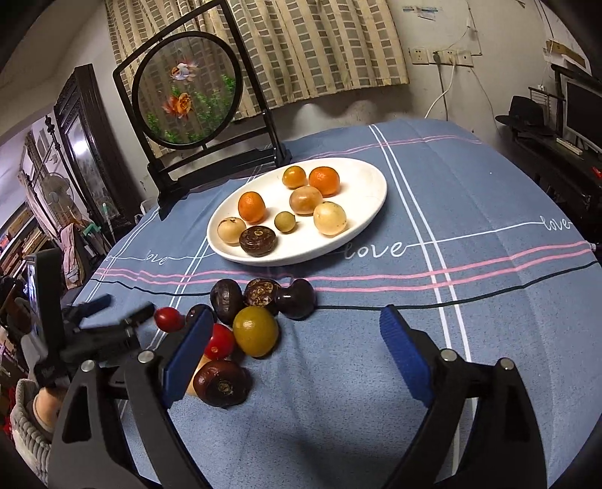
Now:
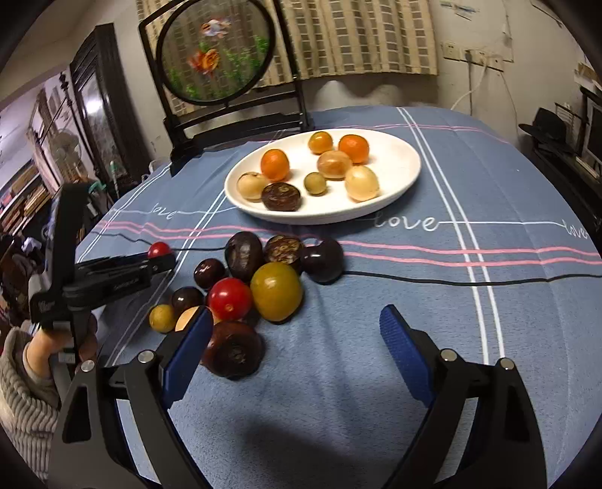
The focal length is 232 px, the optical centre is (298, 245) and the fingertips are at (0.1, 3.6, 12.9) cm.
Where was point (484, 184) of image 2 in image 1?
[454, 196]
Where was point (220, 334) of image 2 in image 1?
[209, 372]
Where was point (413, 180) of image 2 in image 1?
[380, 206]
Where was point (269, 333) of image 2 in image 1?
[254, 367]
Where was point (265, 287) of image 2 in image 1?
[244, 330]
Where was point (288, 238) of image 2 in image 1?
[264, 281]
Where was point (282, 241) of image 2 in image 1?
[259, 284]
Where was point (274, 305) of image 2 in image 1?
[254, 343]
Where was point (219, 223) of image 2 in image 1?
[206, 268]
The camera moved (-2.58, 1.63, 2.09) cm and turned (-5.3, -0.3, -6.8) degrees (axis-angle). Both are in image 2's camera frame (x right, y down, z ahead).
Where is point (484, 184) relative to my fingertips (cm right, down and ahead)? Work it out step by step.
Same point in image 1: (454, 196)
Lens distortion: too large to triangulate
Depth ≈ 21.1 cm
Right of the camera ≈ 23.0 cm
Down from the camera ≈ -7.6 cm
Offset = (right, down, depth) - fingertips = (23.0, -7.6, 21.1) - (0.1, 3.6, 12.9) = (22.9, -11.2, 8.2) cm
Between the fingers? no
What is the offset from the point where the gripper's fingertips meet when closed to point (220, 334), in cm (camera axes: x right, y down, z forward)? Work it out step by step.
Same point in image 1: (209, 372)
Lens distortion: too large to triangulate
Depth ≈ 12.8 cm
Right of the camera ≈ -4.7 cm
Down from the camera ≈ 5.4 cm
Offset = (right, down, depth) - fingertips = (-4.7, 5.4, 12.8) - (0.1, 3.6, 12.9) = (-4.8, 1.8, -0.1) cm
Between the fingers? maybe
